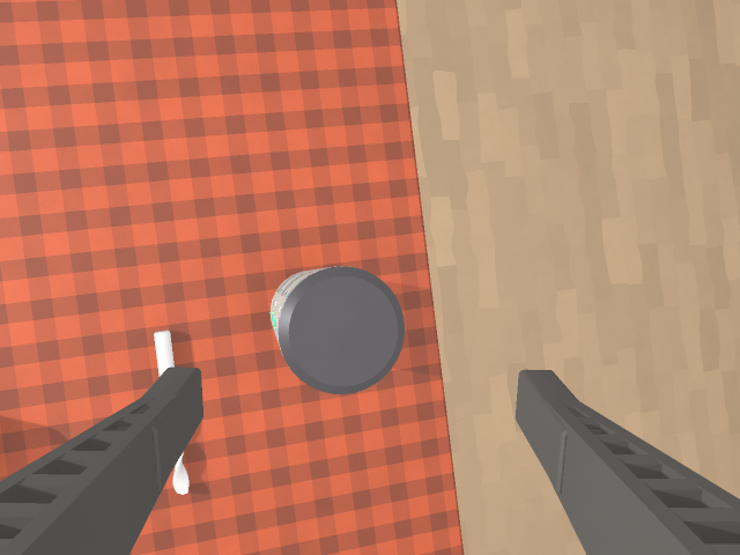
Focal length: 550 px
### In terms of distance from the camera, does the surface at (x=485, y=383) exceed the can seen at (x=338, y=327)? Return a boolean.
True

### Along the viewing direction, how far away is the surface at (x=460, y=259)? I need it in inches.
It's about 41.6 inches away.

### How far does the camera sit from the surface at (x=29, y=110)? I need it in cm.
Around 32.2 centimeters.

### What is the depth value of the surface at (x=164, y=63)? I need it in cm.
It's about 33.7 centimeters away.

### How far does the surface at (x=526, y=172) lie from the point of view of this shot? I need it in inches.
Looks like 42.7 inches.

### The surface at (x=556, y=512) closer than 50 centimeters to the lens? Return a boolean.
False

